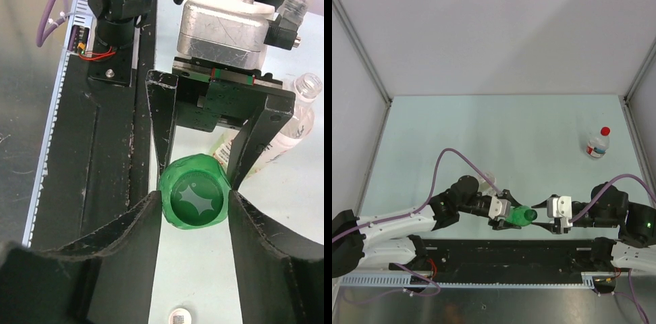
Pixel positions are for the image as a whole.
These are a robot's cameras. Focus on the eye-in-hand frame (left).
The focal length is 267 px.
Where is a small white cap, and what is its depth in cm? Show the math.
Pixel: (180, 317)
Endpoints: (169, 317), (190, 317)
Size in pixels = 190 - 169 = 21 px
True size ≈ 3.0 cm
Depth = focal length × true size / size in pixels = 267 × 3.0 / 21 = 38.1 cm
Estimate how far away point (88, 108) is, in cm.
43.6
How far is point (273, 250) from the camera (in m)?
0.07
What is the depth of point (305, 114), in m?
0.31
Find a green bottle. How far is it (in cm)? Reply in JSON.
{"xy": [193, 194], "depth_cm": 17.4}
